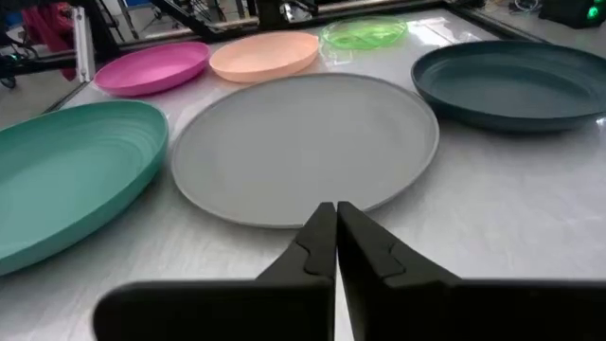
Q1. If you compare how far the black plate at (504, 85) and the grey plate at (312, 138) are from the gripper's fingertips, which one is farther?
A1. the black plate

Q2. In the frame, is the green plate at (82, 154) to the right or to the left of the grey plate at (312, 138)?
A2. left

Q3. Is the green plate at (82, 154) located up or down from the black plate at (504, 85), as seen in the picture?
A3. down

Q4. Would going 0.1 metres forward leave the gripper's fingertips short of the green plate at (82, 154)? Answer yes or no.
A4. yes

